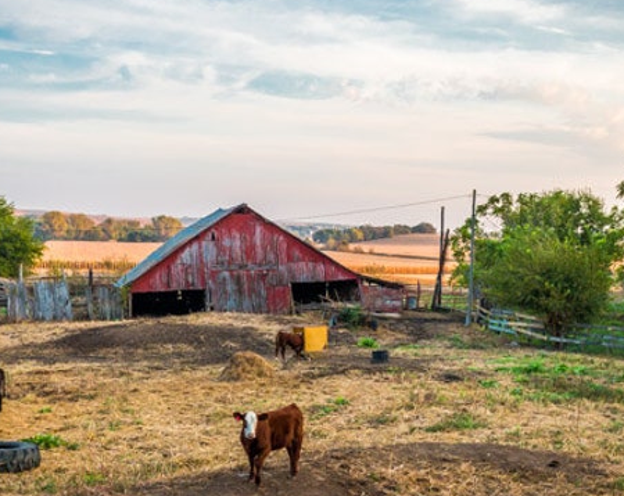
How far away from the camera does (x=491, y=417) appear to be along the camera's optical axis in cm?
1870

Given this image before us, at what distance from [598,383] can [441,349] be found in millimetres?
9835

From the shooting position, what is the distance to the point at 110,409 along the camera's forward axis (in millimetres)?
19657

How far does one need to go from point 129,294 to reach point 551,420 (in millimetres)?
30672

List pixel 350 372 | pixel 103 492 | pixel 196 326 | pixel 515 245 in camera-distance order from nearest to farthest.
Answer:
pixel 103 492 < pixel 350 372 < pixel 196 326 < pixel 515 245

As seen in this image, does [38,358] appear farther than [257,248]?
No

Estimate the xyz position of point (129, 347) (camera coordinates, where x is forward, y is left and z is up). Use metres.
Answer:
(31.80, 6.74, -3.67)

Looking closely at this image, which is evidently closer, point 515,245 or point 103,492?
point 103,492

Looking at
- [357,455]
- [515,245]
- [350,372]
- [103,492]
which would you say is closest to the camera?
[103,492]

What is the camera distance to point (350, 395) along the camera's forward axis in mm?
21658

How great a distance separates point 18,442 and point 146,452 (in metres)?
2.22

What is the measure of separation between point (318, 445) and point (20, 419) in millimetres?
7001

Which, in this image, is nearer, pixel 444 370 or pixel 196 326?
pixel 444 370

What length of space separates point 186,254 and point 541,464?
1370 inches

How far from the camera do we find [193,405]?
20.3 metres

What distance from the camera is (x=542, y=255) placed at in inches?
1521

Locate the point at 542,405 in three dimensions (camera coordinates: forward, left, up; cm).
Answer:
(2066, -540, -370)

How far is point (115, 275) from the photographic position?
61.2 metres

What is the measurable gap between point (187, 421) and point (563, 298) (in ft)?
78.2

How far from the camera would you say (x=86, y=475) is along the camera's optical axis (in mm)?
13322

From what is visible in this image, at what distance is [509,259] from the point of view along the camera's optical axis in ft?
131

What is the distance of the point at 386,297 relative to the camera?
2104 inches

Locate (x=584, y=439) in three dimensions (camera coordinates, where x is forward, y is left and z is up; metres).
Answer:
(16.60, -5.12, -3.62)
